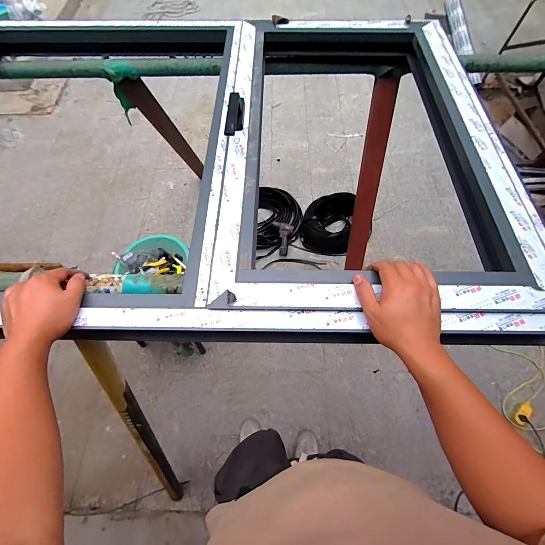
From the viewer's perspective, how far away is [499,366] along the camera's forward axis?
5.143 ft

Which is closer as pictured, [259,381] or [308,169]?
[259,381]

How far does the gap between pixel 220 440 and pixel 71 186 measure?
1990mm

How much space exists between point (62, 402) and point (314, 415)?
1.241 metres

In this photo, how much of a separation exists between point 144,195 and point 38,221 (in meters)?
0.706

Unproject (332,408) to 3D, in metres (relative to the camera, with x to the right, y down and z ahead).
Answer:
(0.304, 0.685, 1.460)

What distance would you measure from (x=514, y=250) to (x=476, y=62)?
2.862 feet

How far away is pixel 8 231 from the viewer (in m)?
1.927

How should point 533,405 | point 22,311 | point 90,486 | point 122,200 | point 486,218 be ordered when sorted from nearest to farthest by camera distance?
point 22,311
point 486,218
point 90,486
point 533,405
point 122,200

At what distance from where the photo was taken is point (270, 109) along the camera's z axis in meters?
2.494

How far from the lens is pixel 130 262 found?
3.864 ft

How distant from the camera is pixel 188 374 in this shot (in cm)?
153.5

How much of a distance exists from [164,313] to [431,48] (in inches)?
39.33

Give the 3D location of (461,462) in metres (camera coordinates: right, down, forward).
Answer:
(0.244, 0.245, 0.373)

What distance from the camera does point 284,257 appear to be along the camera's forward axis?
1.795 meters

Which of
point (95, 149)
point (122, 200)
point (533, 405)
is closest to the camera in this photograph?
point (533, 405)

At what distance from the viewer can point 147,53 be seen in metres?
0.980

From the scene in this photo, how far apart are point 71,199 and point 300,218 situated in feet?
5.272

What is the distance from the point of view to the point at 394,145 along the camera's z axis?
222.7 centimetres

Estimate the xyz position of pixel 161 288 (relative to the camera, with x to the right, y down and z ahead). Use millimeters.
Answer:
(-219, 32, 571)

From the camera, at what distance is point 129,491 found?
1314 millimetres

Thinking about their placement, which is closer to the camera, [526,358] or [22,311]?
[22,311]

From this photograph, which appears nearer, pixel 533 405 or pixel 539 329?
pixel 539 329
